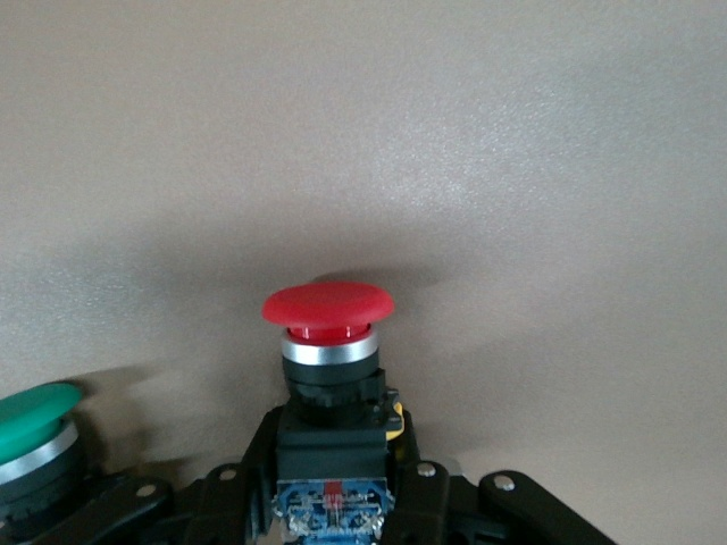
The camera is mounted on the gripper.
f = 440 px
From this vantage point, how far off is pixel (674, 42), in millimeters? 139 millimeters
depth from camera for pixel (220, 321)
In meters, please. 0.153 meters
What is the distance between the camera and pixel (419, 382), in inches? 6.1 inches
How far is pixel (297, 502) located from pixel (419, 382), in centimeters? 5.6 centimeters
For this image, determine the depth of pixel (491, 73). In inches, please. 5.5 inches
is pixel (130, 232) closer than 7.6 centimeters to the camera no
